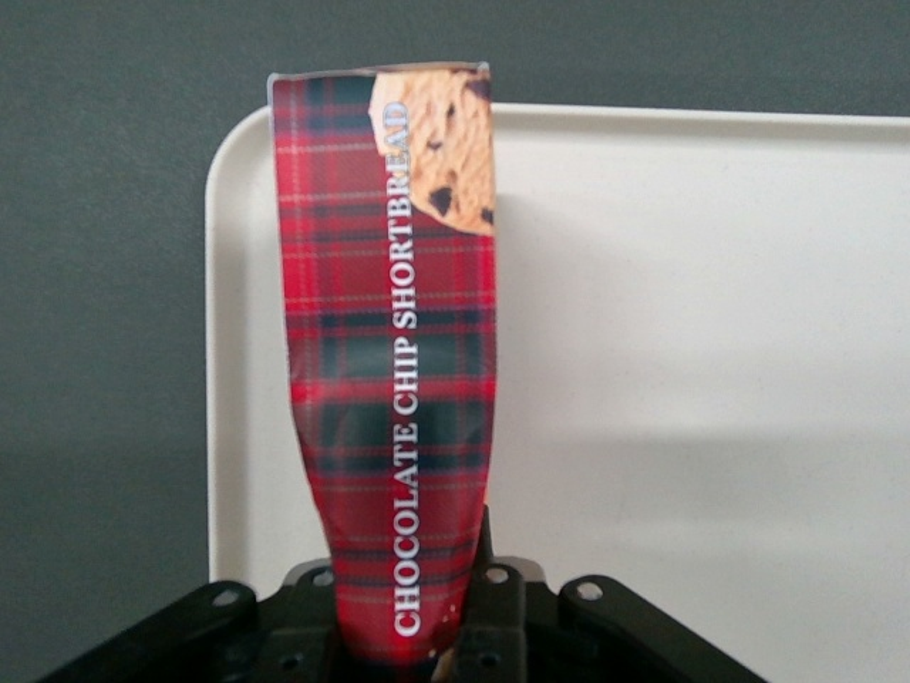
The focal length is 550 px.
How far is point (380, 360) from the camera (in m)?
0.099
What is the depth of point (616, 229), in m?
0.198
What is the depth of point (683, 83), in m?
0.199
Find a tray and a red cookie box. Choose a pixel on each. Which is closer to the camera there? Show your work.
Tray: at (683, 370), depth ≈ 20.2 cm
Red cookie box: at (391, 386), depth ≈ 9.9 cm
Compare the depths: 9.9 < 20.2
Answer: red cookie box
